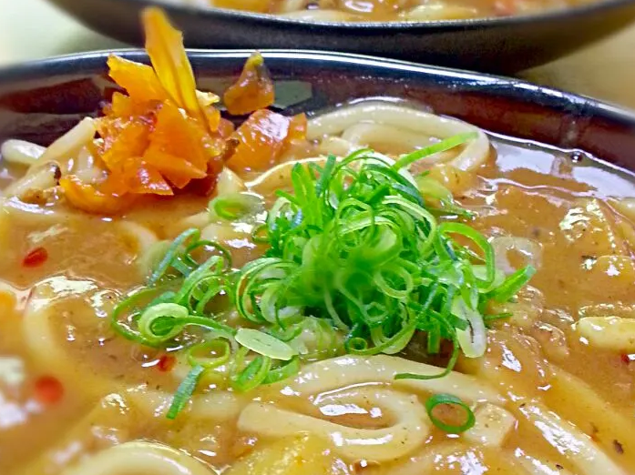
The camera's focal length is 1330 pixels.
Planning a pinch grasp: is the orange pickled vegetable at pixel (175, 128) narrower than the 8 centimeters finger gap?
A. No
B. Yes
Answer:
B
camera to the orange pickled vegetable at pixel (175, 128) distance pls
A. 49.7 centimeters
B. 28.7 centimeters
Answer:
B
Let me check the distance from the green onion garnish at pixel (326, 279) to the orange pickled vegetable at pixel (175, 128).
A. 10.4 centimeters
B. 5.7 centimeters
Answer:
B
